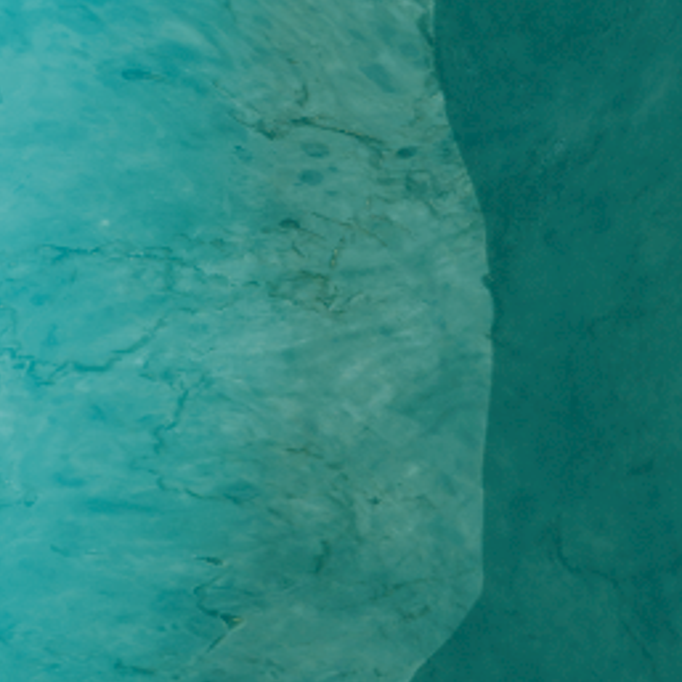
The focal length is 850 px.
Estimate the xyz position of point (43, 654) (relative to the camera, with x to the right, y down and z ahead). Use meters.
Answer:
(-2.38, 2.56, 7.53)

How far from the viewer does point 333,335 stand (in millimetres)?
8785

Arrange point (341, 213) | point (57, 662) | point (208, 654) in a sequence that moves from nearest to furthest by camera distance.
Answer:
point (57, 662) → point (208, 654) → point (341, 213)

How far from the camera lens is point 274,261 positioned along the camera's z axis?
354 inches

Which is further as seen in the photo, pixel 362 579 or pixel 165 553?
pixel 362 579

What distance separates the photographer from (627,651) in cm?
852

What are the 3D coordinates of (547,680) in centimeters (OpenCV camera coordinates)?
(229, 366, 914)

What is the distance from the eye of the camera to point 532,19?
35.3 ft

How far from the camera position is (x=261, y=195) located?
9.33m

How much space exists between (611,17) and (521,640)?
7.39 meters

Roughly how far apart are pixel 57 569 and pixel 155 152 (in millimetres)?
4155

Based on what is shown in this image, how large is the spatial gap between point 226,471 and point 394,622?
2498 mm

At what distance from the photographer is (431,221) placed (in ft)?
31.7

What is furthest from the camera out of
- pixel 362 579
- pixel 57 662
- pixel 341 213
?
pixel 341 213

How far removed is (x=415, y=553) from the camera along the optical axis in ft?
29.4

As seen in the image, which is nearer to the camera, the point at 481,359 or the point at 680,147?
the point at 680,147

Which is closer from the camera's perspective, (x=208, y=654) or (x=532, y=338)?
(x=208, y=654)

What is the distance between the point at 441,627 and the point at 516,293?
145 inches

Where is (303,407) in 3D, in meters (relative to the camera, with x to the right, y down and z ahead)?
(-0.31, 0.64, 8.65)

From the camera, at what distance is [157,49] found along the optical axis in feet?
30.5

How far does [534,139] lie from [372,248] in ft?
8.29

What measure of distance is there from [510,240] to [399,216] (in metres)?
1.31

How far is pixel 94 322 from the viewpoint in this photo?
8147mm
